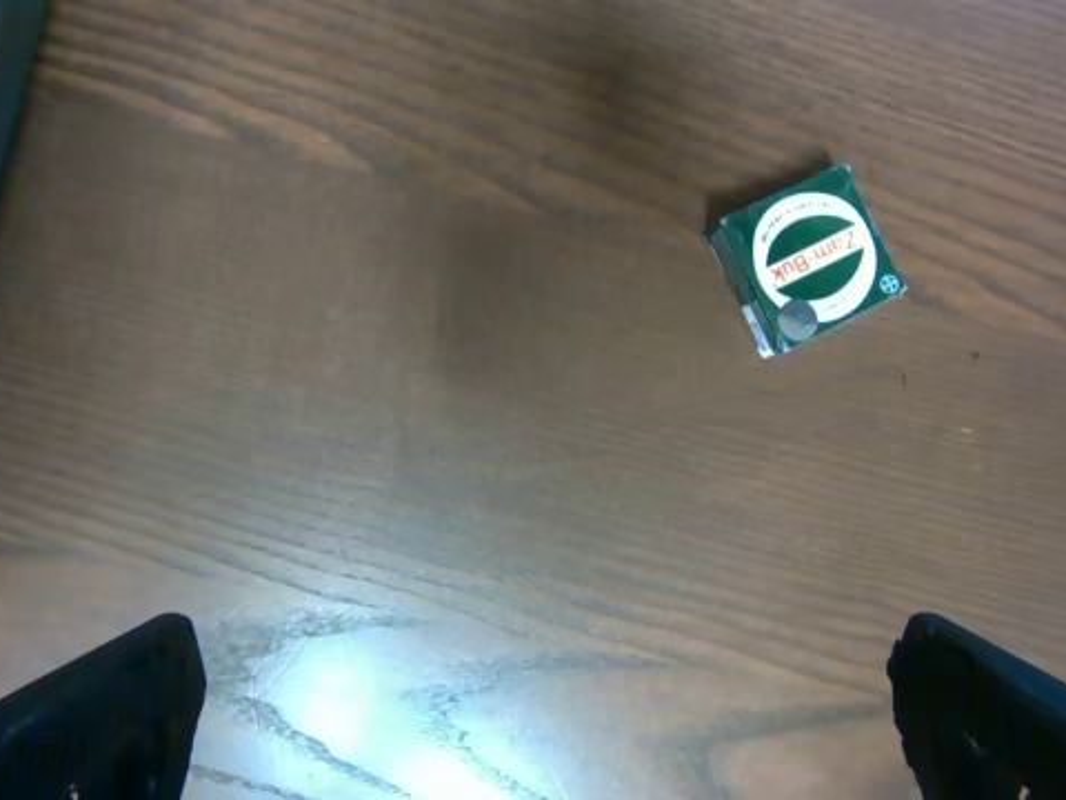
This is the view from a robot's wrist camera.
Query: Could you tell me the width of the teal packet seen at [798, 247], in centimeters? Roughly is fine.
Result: 7
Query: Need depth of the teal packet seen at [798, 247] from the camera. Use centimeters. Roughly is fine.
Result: 31
